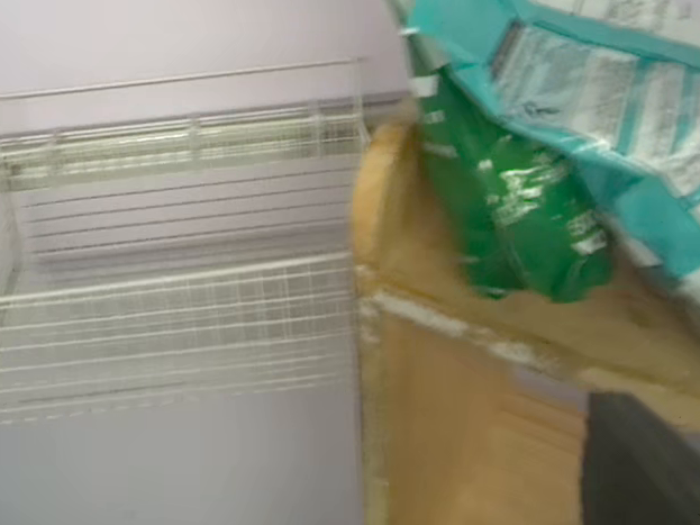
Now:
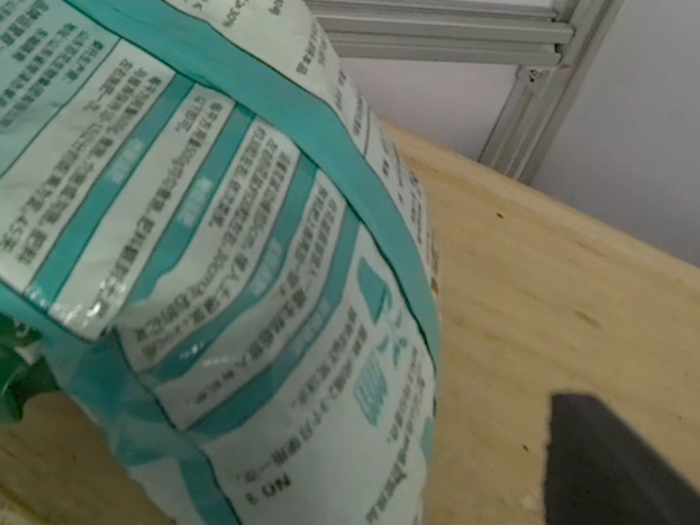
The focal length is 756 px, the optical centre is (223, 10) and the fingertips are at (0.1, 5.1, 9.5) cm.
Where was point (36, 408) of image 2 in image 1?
[596, 288]
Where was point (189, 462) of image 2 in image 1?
out of view
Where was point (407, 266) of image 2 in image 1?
out of view
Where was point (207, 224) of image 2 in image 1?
out of view
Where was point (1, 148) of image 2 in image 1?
[565, 96]
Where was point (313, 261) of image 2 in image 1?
out of view
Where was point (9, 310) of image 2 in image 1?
[609, 161]
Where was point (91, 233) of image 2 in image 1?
[638, 121]
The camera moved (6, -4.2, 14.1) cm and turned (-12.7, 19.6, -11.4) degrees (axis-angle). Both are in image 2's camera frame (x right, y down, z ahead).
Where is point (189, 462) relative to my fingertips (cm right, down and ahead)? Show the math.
In image 1: out of view, so can't triangulate
Depth by eye ≈ 13.5 cm
Right of the camera ≈ -0.6 cm
Down from the camera ≈ 7.5 cm
From the fingertips = (right, down, depth) − fingertips = (-0.6, 7.5, 13.5) − (0.1, 5.1, 9.5) = (-0.7, 2.4, 4.0) cm
Between the fingers? no
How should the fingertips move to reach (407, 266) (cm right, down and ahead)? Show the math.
In image 1: out of view, so can't triangulate
Depth by eye ≈ 17.2 cm
Right of the camera ≈ 4.2 cm
Down from the camera ≈ 5.5 cm
From the fingertips = (right, down, depth) − fingertips = (4.2, 5.5, 17.2) − (0.1, 5.1, 9.5) = (4.1, 0.4, 7.7) cm
Between the fingers? no
